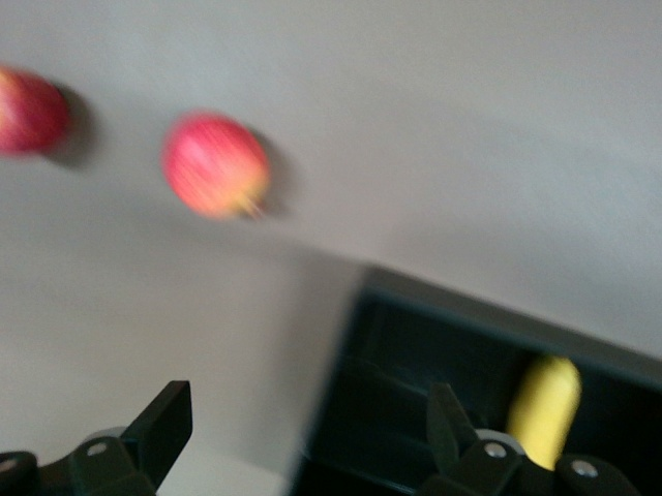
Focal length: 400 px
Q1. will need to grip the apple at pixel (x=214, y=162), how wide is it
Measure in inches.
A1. About 3.1 in.

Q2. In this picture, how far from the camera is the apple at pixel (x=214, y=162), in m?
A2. About 0.290 m.

